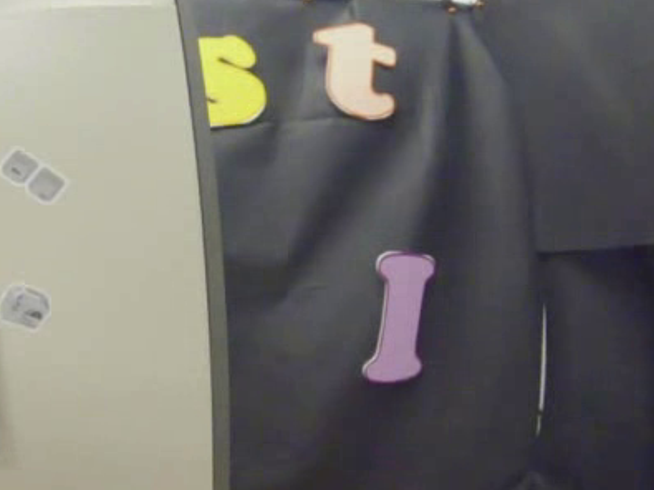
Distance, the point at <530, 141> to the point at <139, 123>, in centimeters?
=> around 99 centimetres
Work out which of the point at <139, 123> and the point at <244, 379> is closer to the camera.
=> the point at <139, 123>
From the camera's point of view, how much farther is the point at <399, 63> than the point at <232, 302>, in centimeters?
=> around 16 centimetres
